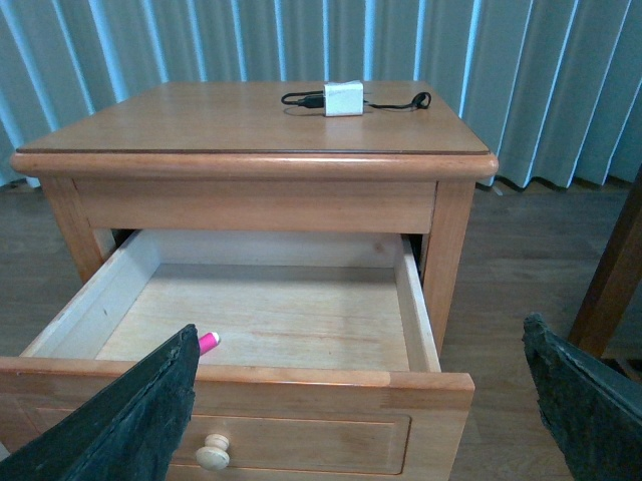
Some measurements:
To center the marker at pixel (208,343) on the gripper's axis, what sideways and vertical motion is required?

left by 130 mm, down by 234 mm

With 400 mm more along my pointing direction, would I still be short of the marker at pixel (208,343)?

no

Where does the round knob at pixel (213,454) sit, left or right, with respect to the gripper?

left

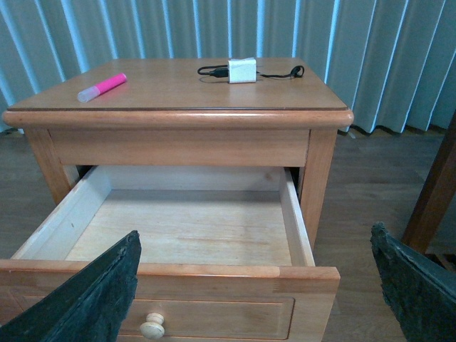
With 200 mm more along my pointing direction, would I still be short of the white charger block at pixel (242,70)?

yes

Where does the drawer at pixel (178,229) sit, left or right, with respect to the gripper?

left

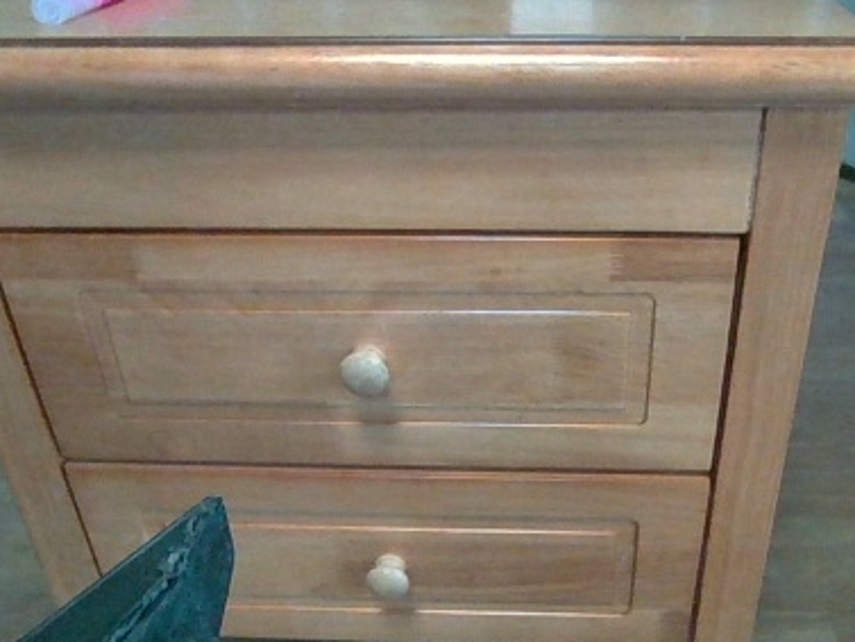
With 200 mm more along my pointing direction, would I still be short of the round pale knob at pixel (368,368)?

yes

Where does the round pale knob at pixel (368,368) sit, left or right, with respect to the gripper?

left

